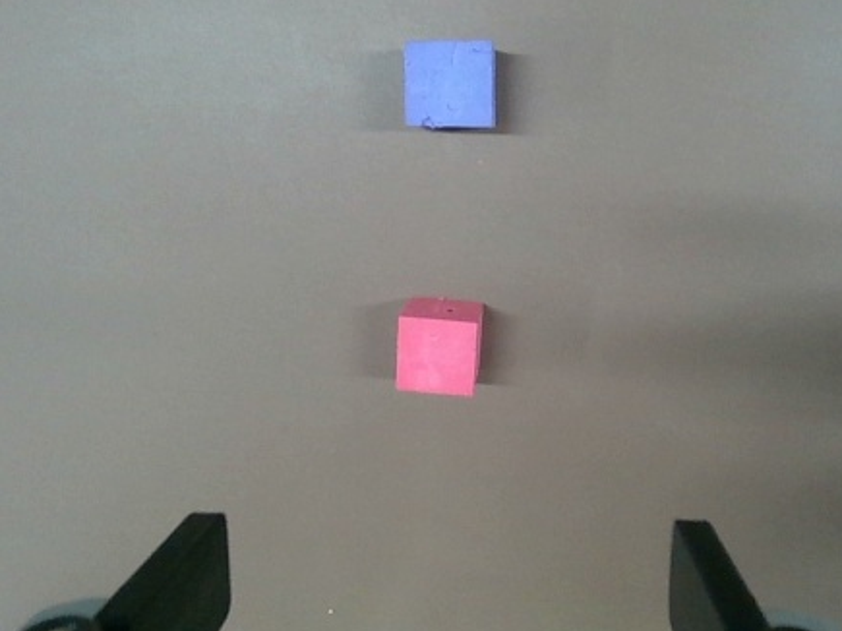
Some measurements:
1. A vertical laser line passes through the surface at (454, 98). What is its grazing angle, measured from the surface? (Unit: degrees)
88
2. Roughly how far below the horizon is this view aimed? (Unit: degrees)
73
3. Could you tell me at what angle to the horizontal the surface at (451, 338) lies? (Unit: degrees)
2
